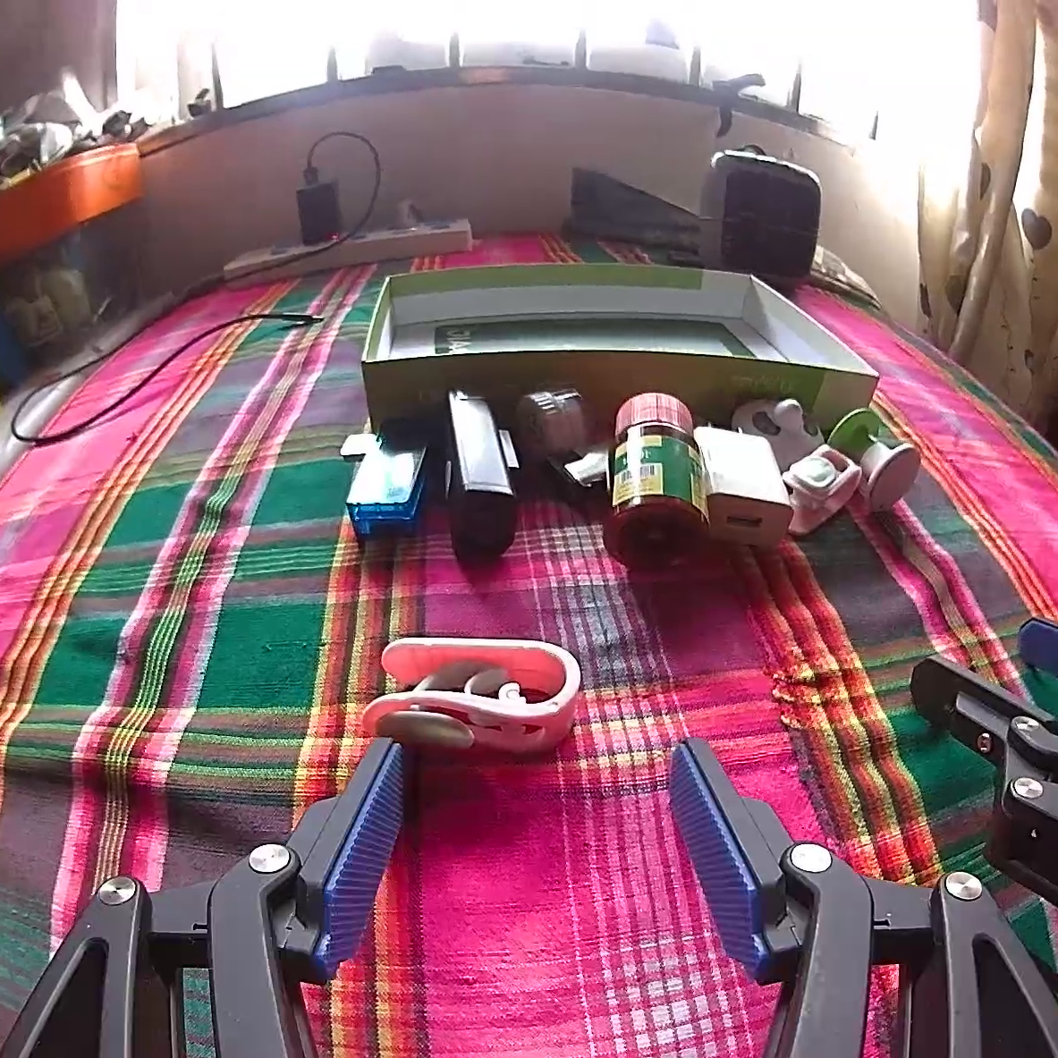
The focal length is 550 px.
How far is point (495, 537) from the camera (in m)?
0.17
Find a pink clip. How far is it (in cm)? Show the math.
Location: (471, 684)
Edges: (468, 747), (474, 639)
Apparent size = √((474 − 468)² + (747 − 639)²) = 108 px
Real size ≈ 2.5 cm
Distance = focal length × real size ÷ apparent size = 550 × 2.5 ÷ 108 = 12.7 cm
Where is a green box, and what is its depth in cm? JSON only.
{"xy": [715, 341], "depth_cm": 30.2}
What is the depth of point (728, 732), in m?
0.13
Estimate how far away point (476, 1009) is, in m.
0.09
